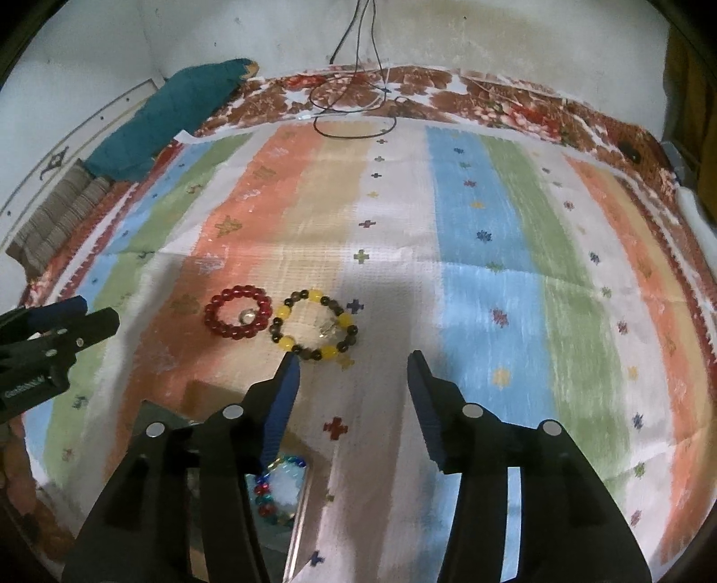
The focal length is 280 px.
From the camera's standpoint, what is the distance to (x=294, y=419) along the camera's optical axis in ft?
0.669

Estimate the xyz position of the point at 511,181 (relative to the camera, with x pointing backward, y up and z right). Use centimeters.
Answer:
(-37.3, 18.3, 25.2)

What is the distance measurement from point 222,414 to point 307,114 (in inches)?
26.62

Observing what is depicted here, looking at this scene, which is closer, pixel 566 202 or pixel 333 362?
pixel 333 362

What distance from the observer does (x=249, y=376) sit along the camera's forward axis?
22.4cm

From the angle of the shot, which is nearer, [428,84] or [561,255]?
[561,255]

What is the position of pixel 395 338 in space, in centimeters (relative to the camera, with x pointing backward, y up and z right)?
(-23.7, -3.9, 3.3)

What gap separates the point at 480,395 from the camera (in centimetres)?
20.0

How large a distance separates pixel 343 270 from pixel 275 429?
0.703 feet

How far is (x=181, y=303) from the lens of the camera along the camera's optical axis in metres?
0.270

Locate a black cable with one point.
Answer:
[353, 107]

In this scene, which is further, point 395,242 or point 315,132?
point 315,132

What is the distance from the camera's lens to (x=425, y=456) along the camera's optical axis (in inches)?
6.95

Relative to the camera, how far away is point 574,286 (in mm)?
253

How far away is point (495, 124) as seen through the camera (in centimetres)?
51.0

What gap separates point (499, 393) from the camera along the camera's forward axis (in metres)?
0.199

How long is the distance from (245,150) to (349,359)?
47.8 centimetres

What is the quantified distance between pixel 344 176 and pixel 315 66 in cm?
67.2
